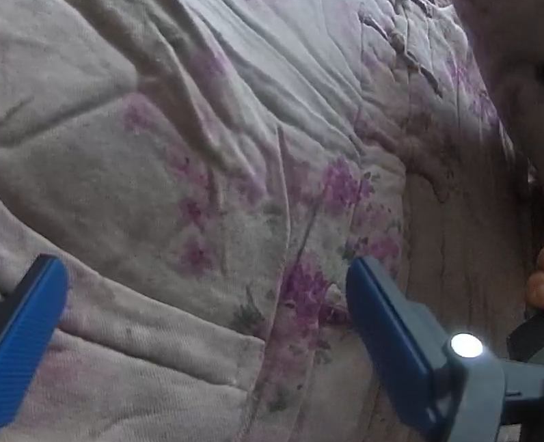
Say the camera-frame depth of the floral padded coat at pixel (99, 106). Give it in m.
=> 0.126
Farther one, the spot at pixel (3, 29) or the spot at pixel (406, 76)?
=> spot at pixel (406, 76)
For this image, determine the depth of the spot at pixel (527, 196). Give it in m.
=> 0.394
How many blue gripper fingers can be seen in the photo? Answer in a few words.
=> Two gripper fingers
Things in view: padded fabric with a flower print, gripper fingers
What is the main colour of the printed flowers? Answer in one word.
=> Purple
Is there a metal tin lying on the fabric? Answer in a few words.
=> No, there isn't one
